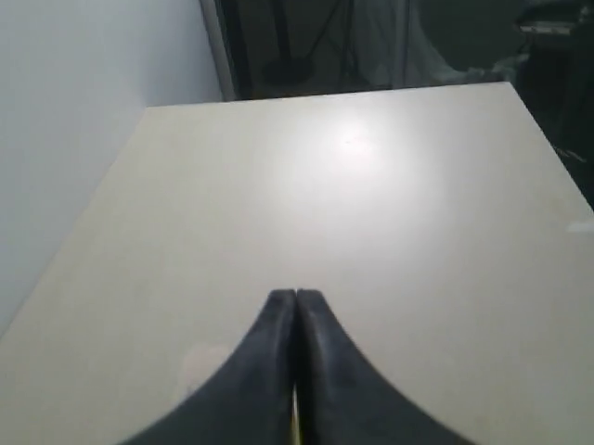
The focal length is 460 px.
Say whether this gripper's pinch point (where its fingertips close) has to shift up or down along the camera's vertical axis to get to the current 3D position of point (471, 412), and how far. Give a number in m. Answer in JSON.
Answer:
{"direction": "down", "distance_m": 0.153}

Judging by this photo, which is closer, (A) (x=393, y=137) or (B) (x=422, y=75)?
(A) (x=393, y=137)

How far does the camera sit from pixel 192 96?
1.208m

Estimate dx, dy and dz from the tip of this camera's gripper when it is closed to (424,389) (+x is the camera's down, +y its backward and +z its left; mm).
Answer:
(141, -304, -117)

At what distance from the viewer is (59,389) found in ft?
1.502

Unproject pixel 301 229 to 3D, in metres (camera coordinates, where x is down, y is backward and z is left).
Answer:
(0.036, -0.602, -0.008)

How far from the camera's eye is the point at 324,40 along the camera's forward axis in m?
2.953

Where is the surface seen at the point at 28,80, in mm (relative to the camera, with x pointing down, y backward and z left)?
(-151, -572, 331)

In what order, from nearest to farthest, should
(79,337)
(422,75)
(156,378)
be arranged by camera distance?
(156,378) → (79,337) → (422,75)

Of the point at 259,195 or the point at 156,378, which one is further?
the point at 259,195

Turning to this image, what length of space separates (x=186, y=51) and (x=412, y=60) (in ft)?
4.703

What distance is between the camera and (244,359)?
82 mm

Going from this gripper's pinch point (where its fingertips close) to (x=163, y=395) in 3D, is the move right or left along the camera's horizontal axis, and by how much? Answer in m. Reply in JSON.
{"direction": "left", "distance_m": 0.128}

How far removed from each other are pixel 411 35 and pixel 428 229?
181.4cm

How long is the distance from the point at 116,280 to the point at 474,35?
244.3 cm

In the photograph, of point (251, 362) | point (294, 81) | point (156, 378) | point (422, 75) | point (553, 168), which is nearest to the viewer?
point (251, 362)

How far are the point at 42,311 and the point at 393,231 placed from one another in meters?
0.431

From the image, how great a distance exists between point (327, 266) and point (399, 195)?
16.3 cm

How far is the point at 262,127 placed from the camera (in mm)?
815

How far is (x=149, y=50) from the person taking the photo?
3.138ft

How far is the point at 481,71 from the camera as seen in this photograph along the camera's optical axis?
248.6cm

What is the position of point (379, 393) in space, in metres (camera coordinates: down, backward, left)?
(0.030, -0.072, -0.013)

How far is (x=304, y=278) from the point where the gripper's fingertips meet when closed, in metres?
0.423

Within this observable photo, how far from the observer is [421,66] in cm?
235.8

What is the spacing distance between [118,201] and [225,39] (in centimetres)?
95.7

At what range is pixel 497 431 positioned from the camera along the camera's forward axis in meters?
0.391

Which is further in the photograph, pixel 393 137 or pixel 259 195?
pixel 393 137
